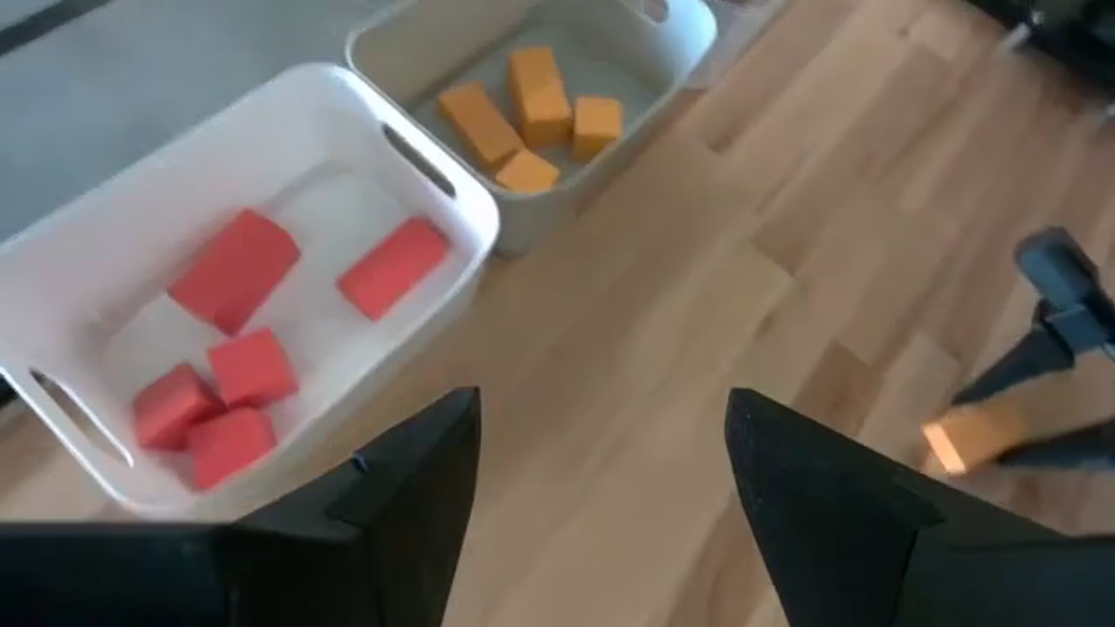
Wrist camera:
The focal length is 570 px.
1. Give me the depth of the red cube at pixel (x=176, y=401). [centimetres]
26.7cm
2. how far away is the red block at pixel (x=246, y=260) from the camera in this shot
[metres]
0.305m
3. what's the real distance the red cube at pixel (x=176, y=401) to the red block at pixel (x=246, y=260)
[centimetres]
8.2cm
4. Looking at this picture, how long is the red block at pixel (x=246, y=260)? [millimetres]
62mm
